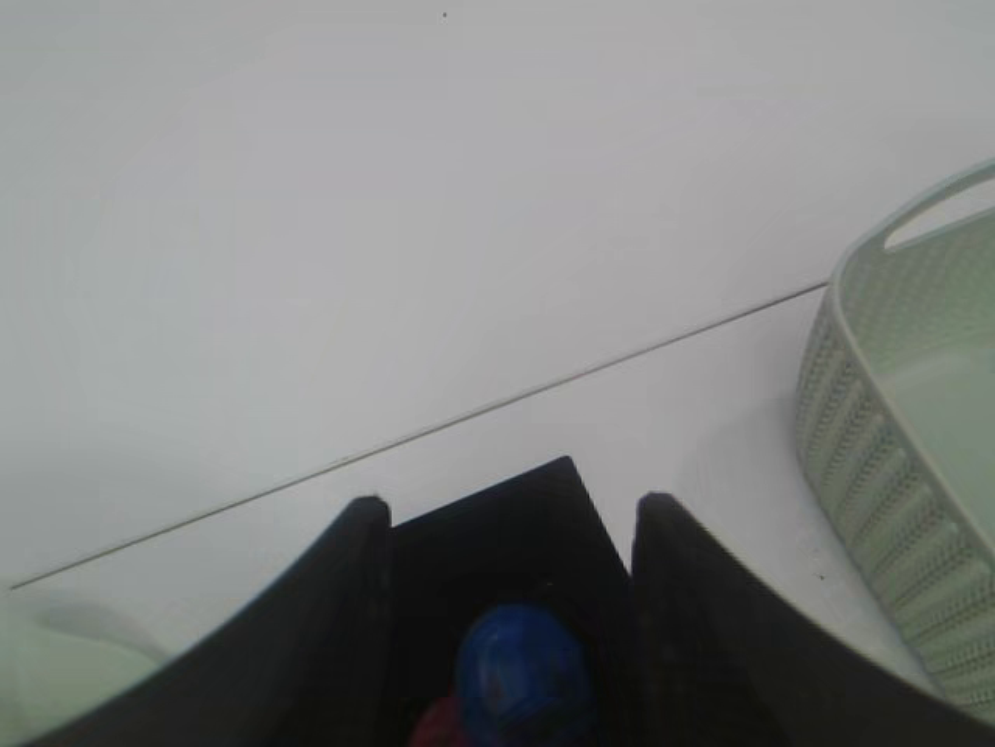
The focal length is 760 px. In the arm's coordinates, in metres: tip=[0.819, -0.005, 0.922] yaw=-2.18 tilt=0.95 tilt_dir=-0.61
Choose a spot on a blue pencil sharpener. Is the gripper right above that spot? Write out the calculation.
Blue pencil sharpener: at (524, 677)
Going straight down, the gripper lands at: (509, 684)
Gap right in the picture ≈ 0.005 m
Gap up in the picture ≈ 0.002 m
Picture right, in the arm's axes = (cos(yaw), sin(yaw)) = (cos(-2.18), sin(-2.18)) = (-0.572, -0.820)
Picture up, in the arm's axes = (-sin(yaw), cos(yaw)) = (0.820, -0.572)
Move = gap right × picture right + gap up × picture up = 0.005 × (-0.572, -0.820) + 0.002 × (0.820, -0.572) = (-0.001, -0.005) m
New position = tip + move = (0.819, -0.005) + (-0.001, -0.005) = (0.818, -0.010) m
Distance to move = √((-0.001)² + (-0.005)²) = 0.005 m
Lined up (within 0.02 m)? 0.005 < 0.02, so yes
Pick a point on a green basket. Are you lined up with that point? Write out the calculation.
Green basket: at (902, 469)
Going straight down, the gripper lands at: (509, 684)
Gap right in the picture ≈ 0.109 m
Gap up in the picture ≈ 0.052 m
Picture right, in the arm's axes = (cos(yaw), sin(yaw)) = (cos(-2.18), sin(-2.18)) = (-0.572, -0.820)
Picture up, in the arm's axes = (-sin(yaw), cos(yaw)) = (0.820, -0.572)
Move = gap right × picture right + gap up × picture up = 0.109 × (-0.572, -0.820) + 0.052 × (0.820, -0.572) = (-0.020, -0.119) m
New position = tip + move = (0.819, -0.005) + (-0.020, -0.119) = (0.799, -0.124) m
Distance to move = √((-0.020)² + (-0.119)²) = 0.121 m
Lined up (within 0.02 m)? 0.121 ≥ 0.02, so no
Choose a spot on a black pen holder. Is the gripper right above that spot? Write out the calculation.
Black pen holder: at (513, 537)
Going straight down, the gripper lands at: (509, 684)
Gap right in the picture ≈ 0.001 m
Gap up in the picture ≈ 0.030 m
Picture right, in the arm's axes = (cos(yaw), sin(yaw)) = (cos(-2.18), sin(-2.18)) = (-0.572, -0.820)
Picture up, in the arm's axes = (-sin(yaw), cos(yaw)) = (0.820, -0.572)
Move = gap right × picture right + gap up × picture up = 0.001 × (-0.572, -0.820) + 0.030 × (0.820, -0.572) = (0.024, -0.018) m
New position = tip + move = (0.819, -0.005) + (0.024, -0.018) = (0.843, -0.023) m
Distance to move = √(0.024² + (-0.018)²) = 0.030 m
Lined up (within 0.02 m)? 0.030 ≥ 0.02, so no
